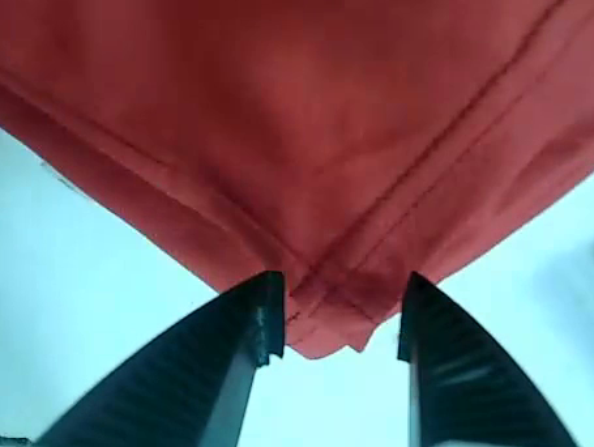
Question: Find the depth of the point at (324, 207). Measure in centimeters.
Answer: 15.9 cm

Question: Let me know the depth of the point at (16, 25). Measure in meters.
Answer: 0.146 m

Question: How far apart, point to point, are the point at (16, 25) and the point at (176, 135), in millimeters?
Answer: 46 mm

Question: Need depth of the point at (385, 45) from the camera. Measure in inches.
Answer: 5.4 in

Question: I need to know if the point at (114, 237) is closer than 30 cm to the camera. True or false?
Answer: True

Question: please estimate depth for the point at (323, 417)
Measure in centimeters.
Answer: 20.4 cm

